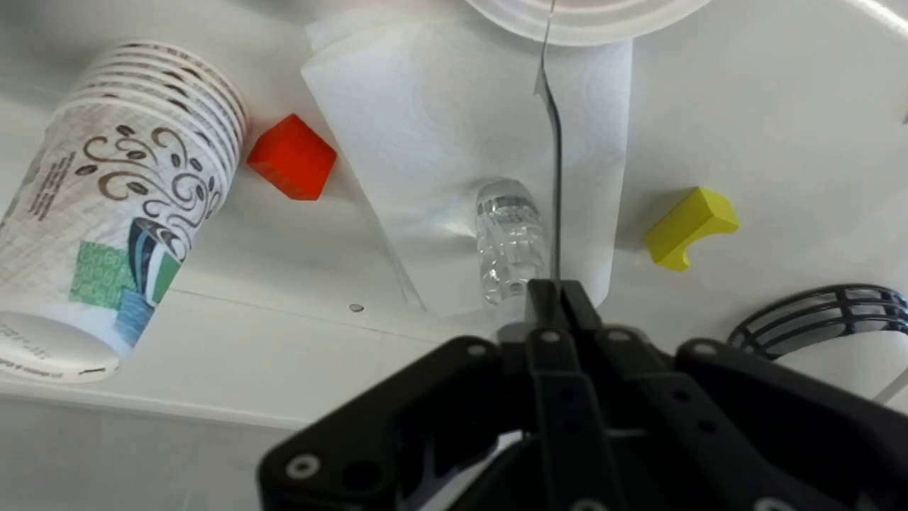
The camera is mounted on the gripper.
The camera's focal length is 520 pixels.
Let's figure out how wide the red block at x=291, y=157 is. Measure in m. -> 0.048 m
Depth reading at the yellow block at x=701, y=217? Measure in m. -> 0.375 m
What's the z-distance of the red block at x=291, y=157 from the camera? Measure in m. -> 0.324 m
